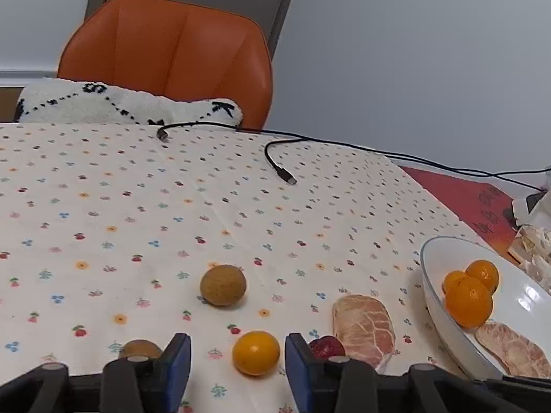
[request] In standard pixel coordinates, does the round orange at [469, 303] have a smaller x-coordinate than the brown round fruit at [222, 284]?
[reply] no
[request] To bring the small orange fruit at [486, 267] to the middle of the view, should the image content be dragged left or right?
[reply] left
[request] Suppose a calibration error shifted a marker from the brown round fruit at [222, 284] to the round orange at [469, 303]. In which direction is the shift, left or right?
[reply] right
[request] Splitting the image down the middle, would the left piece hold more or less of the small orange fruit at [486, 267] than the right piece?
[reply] less
